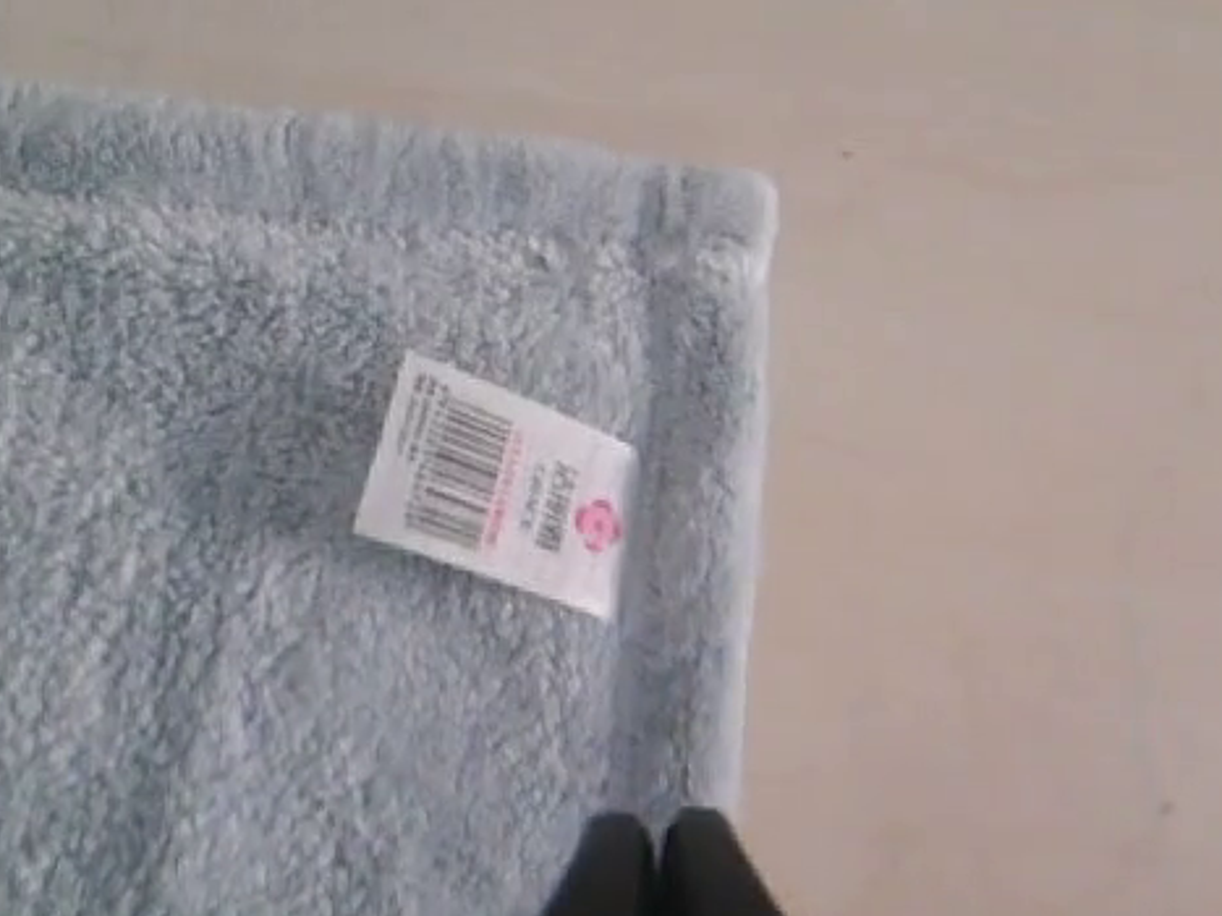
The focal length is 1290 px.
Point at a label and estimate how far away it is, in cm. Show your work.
Location: (495, 490)
Edge pixels: (377, 441), (627, 526)
Size in pixels = sqrt((627 - 377)^2 + (526 - 441)^2) = 264 px
True size ≈ 4.3 cm
Distance from the camera = focal length * true size / size in pixels = 1290 * 4.3 / 264 = 21.0 cm
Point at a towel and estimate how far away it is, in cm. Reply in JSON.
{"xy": [153, 778], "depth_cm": 19.5}
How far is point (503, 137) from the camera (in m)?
0.223
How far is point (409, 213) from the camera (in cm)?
21.7
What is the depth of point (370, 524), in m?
0.206
